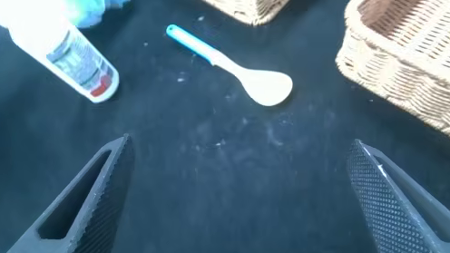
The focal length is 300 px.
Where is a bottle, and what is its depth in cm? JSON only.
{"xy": [44, 33], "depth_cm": 27.9}
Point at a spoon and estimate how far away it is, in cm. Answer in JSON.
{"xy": [268, 85], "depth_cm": 32.1}
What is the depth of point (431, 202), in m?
0.094
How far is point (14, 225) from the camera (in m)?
0.355
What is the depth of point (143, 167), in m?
0.336
